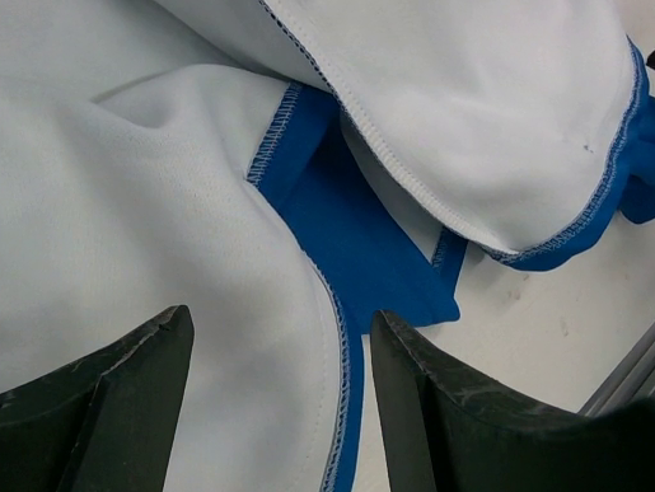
How far does the point at <129, 144> lie from the point of view of this shot? In millimetres, please.
165
Looking at this photo, is the point at <332, 248> or the point at <211, 333> farther from where the picture was taken?
point at <332, 248>
What distance is the point at <117, 464> from the camera at? In millimetres, please.
88
How far is it from the point at <117, 464> over to the point at <402, 70>? In millimetres, please.
198
